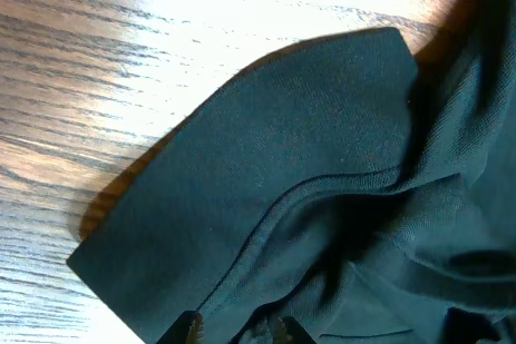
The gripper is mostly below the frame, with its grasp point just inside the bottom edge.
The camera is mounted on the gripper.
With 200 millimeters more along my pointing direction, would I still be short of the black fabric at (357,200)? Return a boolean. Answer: False
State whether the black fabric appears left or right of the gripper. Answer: right
